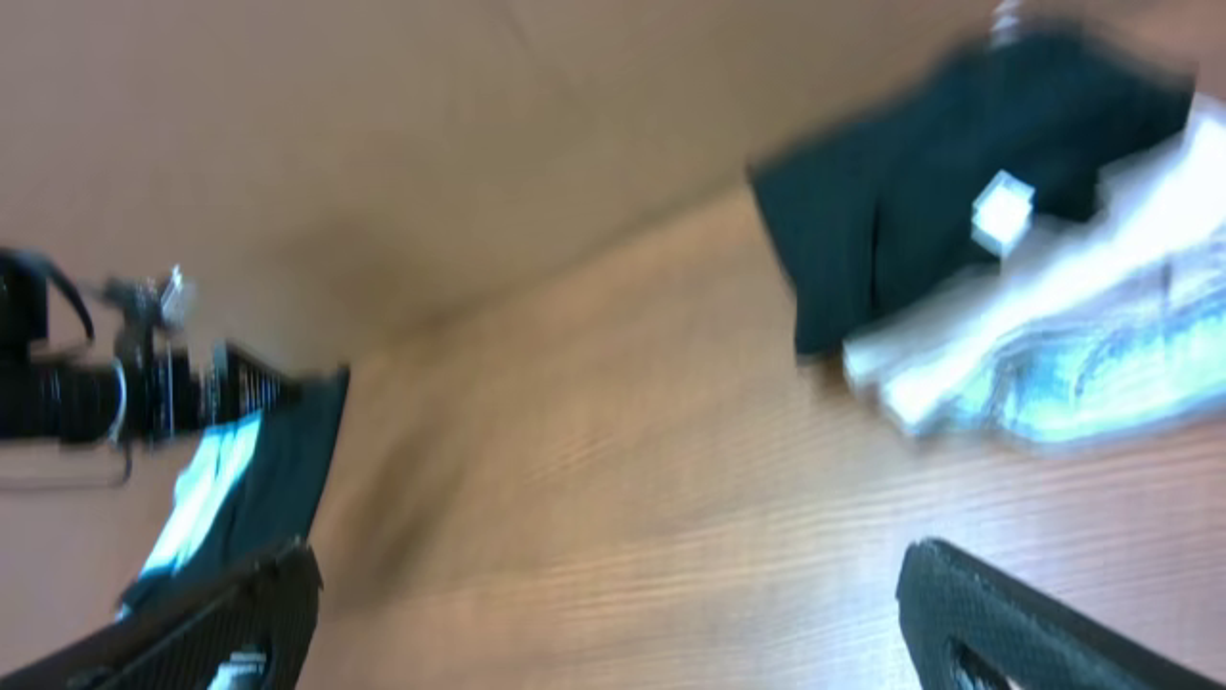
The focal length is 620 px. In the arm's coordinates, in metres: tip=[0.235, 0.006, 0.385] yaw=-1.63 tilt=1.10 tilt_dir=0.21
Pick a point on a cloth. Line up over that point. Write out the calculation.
Cloth: pixel (1037, 108)
Going straight down, the gripper lands: below the image
Offset right in the image ≈ 0.173 m
Offset up in the image ≈ 0.321 m
Image right, in the arm's axes = (cos(yaw), sin(yaw)) = (cos(-1.63), sin(-1.63)) = (-0.059, -0.998)
Image up, in the arm's axes = (-sin(yaw), cos(yaw)) = (0.998, -0.059)
Move = offset right * image right + offset up * image up = 0.173 * (-0.059, -0.998) + 0.321 * (0.998, -0.059) = (0.310, -0.192) m
Target = tip + move = (0.235, 0.006) + (0.310, -0.192) = (0.545, -0.186) m
Length of the move = sqrt(0.310^2 + (-0.192)^2) = 0.365 m
Lined up before moving (within 0.02 m)? 0.365 >= 0.02, so no
